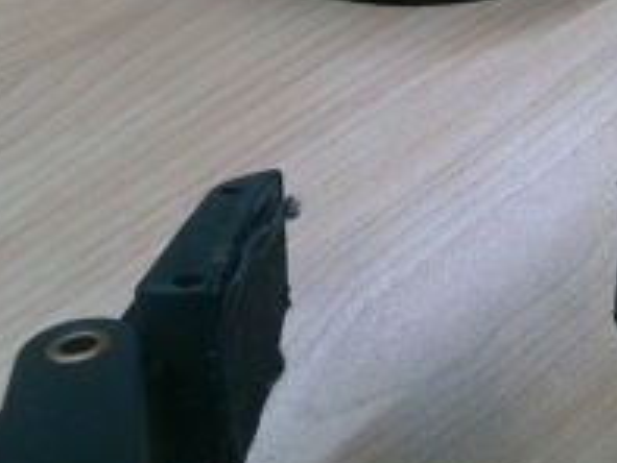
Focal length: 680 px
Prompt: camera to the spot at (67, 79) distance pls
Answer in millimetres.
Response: 194 millimetres

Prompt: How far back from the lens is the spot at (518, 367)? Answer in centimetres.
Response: 12.8 centimetres

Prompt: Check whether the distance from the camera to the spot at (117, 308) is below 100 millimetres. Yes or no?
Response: no

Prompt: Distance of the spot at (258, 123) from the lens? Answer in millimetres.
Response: 173 millimetres

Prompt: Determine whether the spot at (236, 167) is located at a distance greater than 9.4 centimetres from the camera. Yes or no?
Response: yes

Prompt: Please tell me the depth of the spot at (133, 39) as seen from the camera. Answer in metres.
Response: 0.199 metres

